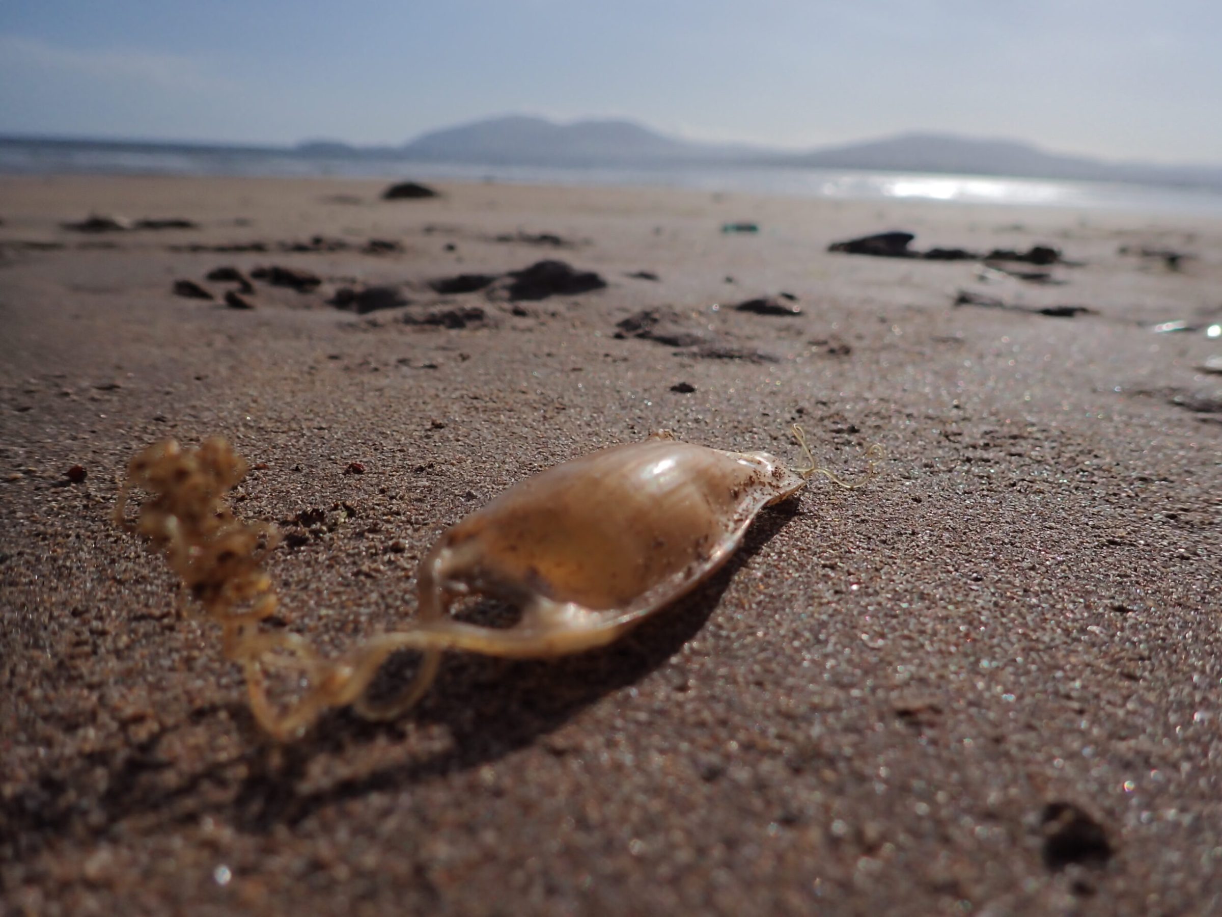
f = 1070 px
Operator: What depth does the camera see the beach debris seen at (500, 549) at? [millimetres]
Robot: Approximately 136 mm.
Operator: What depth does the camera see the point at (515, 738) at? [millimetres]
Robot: Approximately 129 mm.
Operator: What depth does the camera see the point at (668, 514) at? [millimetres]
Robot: Approximately 145 mm.
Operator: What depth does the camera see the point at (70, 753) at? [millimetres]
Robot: Approximately 126 mm.
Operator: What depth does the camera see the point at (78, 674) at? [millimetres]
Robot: Approximately 137 mm.
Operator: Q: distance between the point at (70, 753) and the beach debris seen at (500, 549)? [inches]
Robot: Approximately 2 in.
